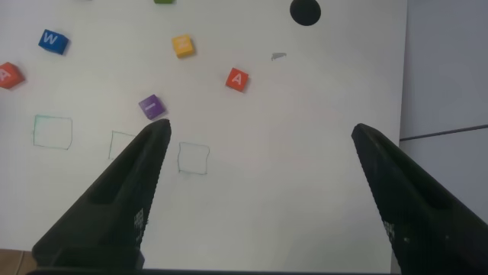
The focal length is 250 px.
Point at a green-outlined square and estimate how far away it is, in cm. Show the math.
Location: (53, 127)
Edges: (33, 130), (72, 134)
Span in pixels = sqrt((72 - 33)^2 + (134 - 130)^2) = 39 px
True span: about 6.0 cm
Depth = focal length * true span / span in pixels = 250 * 6.0 / 39 = 38.5 cm
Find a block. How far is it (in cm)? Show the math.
Location: (53, 42)
Edges: (50, 50), (57, 33)
Span in pixels = sqrt((57 - 50)^2 + (50 - 33)^2) = 18 px
True span: about 3.1 cm
Depth = focal length * true span / span in pixels = 250 * 3.1 / 18 = 43.1 cm
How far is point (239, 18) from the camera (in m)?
0.443
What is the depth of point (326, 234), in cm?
42.1
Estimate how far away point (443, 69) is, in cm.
39.2
